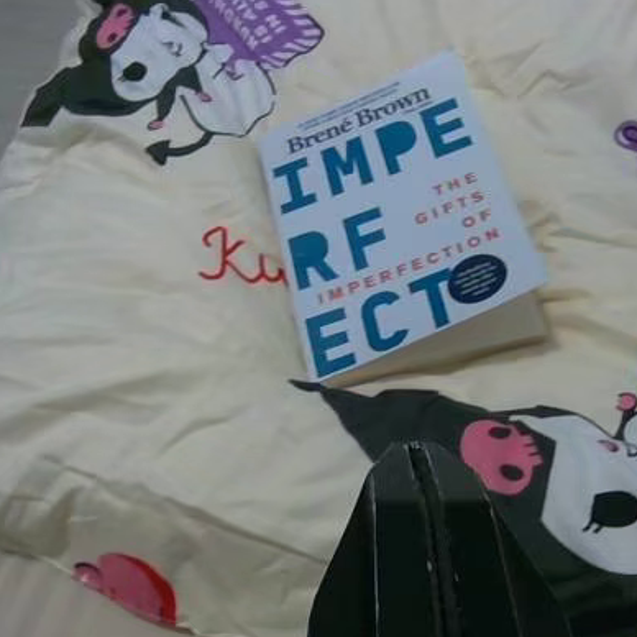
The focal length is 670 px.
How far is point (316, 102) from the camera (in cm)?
47.1
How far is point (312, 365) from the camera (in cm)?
38.0
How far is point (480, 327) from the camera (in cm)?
36.4
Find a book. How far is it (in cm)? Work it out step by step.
Pixel: (396, 212)
Opposite edges: (283, 245), (508, 192)
Size in pixels = √((508 − 283)² + (245 − 192)²) = 231 px
Physical size ≈ 13.9 cm
Depth = focal length × physical size ÷ size in pixels = 670 × 13.9 ÷ 231 = 40.3 cm
